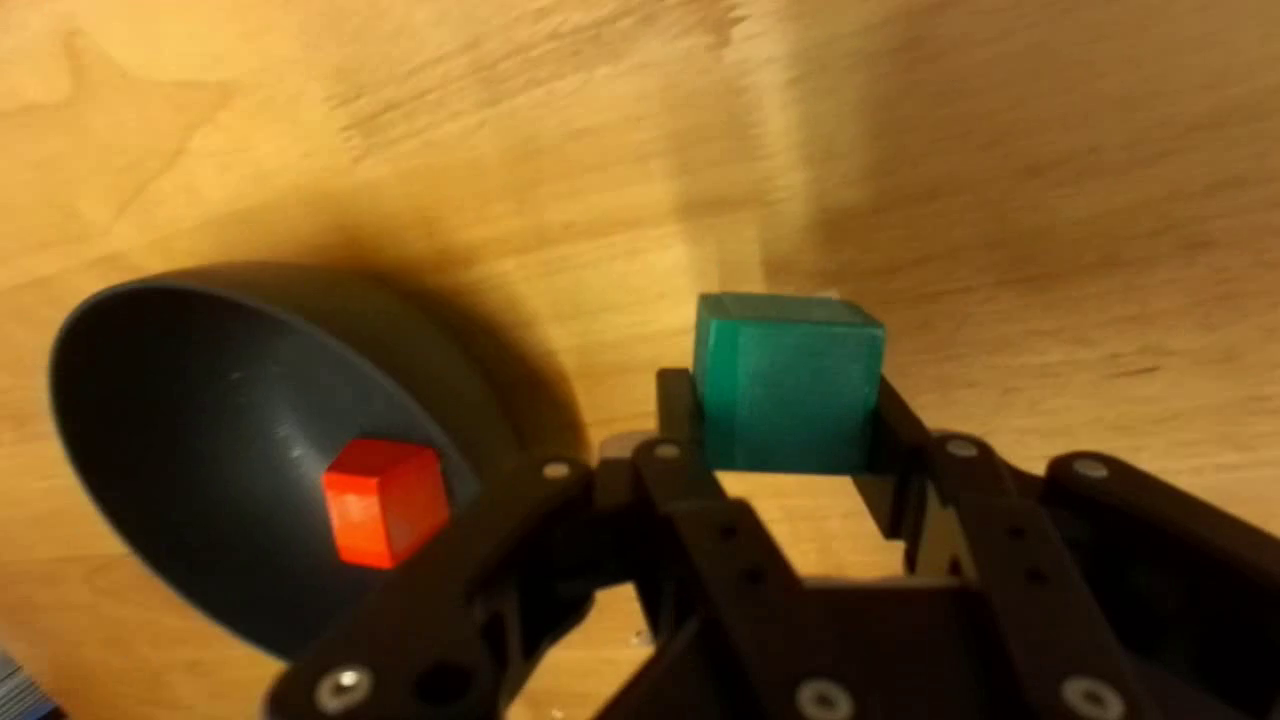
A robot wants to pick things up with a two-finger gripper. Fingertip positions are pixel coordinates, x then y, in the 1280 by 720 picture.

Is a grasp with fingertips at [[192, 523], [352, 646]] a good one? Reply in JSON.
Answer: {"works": false, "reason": "slips"}

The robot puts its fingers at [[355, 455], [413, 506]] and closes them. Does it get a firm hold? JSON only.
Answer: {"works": false, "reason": "too_narrow"}

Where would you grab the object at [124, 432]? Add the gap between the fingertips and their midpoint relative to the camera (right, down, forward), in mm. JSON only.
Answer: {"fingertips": [[314, 402], [420, 550]], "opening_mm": 79, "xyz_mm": [-114, 49, 304]}

